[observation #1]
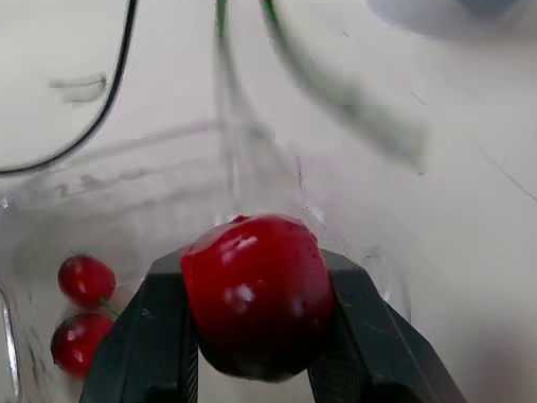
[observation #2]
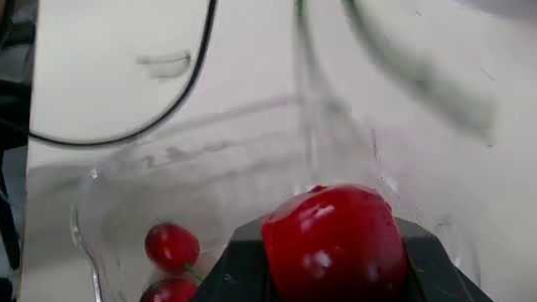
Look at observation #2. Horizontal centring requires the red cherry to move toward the right.
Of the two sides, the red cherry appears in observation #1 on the left.
